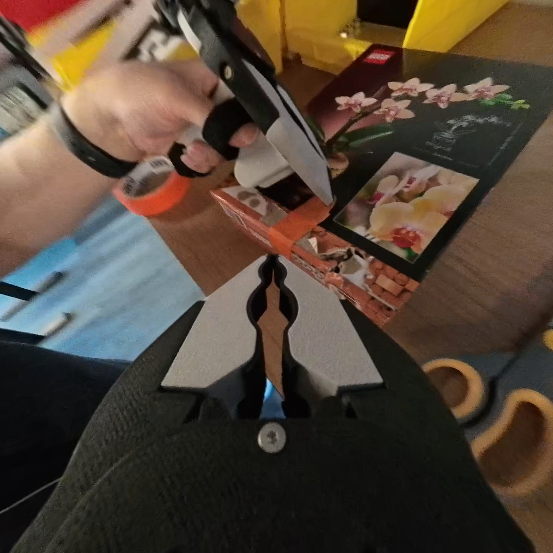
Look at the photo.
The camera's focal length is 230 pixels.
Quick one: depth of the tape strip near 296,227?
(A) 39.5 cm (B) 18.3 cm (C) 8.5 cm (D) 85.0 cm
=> (B)
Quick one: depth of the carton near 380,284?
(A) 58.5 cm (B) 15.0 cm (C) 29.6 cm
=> (B)
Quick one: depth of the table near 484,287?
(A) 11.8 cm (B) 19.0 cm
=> (B)
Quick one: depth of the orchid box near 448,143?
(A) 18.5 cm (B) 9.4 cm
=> (A)
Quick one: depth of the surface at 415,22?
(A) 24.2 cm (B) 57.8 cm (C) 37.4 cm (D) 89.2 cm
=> (A)
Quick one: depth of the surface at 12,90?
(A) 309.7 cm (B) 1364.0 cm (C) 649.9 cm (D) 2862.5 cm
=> (A)
